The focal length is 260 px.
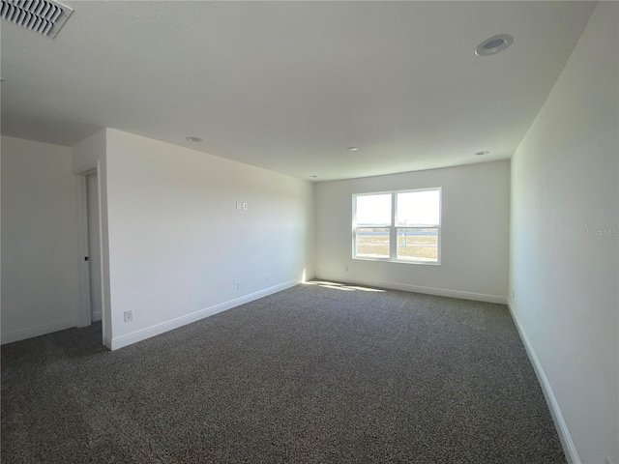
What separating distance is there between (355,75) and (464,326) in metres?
3.31

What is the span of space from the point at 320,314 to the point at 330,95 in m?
2.99

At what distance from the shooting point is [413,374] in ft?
7.84

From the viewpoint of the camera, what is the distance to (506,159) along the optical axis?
167 inches

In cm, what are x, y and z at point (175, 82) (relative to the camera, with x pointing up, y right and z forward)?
(109, -97, 192)

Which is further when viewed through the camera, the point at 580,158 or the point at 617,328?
the point at 580,158

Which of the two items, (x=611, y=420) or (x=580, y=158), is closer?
(x=611, y=420)

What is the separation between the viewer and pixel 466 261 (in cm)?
468

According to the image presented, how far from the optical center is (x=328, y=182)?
621cm

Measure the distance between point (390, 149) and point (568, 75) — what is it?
2.00 meters

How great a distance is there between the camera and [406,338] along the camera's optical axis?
123 inches

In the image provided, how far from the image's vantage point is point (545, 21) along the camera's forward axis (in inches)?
53.0

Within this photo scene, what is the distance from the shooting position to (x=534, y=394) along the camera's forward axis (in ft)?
6.78

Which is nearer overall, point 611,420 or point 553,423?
point 611,420

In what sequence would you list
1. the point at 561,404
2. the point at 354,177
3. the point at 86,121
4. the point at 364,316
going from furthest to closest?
the point at 354,177, the point at 364,316, the point at 86,121, the point at 561,404

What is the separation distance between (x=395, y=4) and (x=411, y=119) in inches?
58.4

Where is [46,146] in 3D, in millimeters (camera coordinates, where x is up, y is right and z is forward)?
(1070, -3284, 3299)

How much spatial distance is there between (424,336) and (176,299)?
3174 mm

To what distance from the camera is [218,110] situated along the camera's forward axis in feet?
7.84

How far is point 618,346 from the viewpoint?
1058 millimetres

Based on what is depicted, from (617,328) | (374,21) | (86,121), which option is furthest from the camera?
(86,121)

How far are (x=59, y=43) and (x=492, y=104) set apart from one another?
313cm

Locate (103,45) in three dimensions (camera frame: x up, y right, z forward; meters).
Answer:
(1.07, -1.18, 1.52)
